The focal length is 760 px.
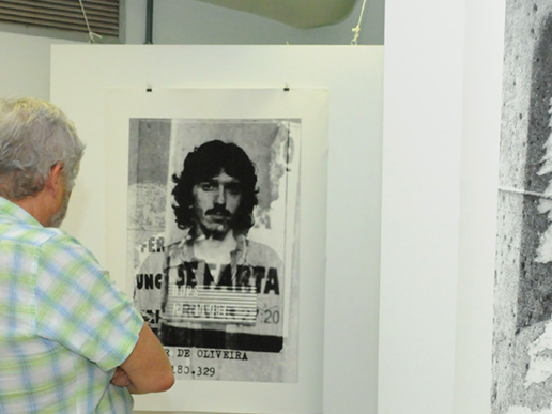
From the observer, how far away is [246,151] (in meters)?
2.70

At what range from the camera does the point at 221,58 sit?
9.05 ft

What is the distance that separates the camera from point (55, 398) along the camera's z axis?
1588 mm

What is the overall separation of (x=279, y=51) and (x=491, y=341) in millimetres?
1827

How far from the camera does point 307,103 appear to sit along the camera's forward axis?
267cm

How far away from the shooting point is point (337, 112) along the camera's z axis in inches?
106

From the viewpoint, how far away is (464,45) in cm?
118

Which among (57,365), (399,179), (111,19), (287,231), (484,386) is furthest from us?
(111,19)

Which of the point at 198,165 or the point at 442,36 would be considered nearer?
the point at 442,36

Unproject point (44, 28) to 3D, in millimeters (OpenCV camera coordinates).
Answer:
(-1016, -788, 3531)

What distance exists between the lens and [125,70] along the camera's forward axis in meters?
2.79

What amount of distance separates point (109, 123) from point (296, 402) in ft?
3.89

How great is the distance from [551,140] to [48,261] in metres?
1.01

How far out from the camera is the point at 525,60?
1039mm

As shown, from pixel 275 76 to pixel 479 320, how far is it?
1759 millimetres

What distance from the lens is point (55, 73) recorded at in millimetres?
2826

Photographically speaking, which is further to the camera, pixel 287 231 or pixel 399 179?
pixel 287 231

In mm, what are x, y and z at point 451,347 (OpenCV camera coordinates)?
(288, 230, 1214)

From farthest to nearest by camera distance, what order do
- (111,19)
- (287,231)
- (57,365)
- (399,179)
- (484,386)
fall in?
(111,19) → (287,231) → (57,365) → (399,179) → (484,386)

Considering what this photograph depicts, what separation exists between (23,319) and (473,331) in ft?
2.95

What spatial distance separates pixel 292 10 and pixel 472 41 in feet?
6.88

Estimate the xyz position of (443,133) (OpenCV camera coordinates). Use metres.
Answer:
(0.28, -0.12, 1.24)

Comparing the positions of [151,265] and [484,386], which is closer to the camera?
[484,386]
